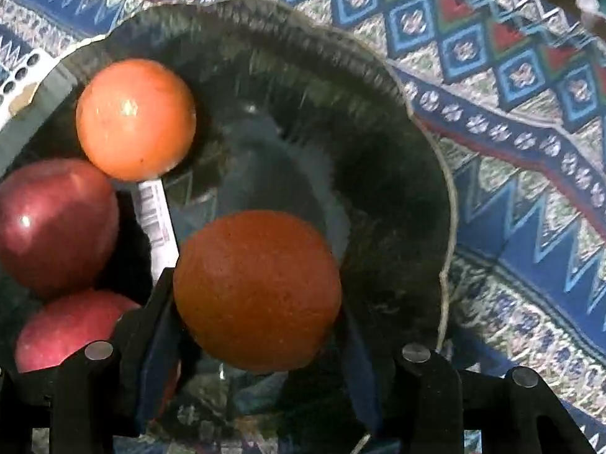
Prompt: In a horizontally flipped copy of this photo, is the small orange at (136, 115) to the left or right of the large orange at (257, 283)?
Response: right

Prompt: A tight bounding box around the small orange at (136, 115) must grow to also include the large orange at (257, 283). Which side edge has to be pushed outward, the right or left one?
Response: right

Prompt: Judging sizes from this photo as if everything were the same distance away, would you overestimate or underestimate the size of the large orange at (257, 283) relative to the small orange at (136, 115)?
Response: overestimate

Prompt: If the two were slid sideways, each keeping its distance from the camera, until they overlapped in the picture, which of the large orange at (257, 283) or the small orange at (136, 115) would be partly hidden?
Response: the small orange

